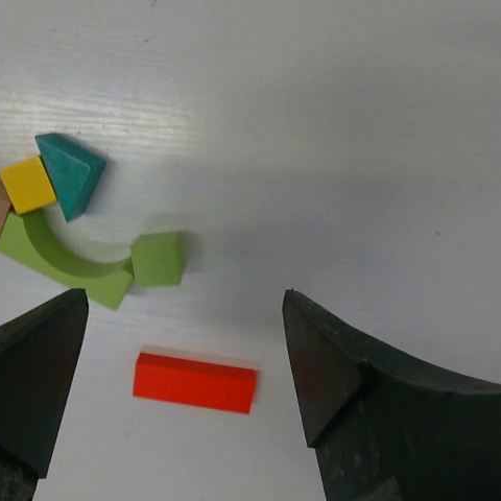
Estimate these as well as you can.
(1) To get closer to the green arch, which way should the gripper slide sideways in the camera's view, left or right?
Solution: left
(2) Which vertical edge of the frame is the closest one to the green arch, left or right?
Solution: left
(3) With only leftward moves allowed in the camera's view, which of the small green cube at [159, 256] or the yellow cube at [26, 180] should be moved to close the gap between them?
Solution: the small green cube
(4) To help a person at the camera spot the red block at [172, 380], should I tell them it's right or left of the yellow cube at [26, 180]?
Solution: right
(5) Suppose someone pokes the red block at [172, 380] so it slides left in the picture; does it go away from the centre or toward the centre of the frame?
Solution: away from the centre
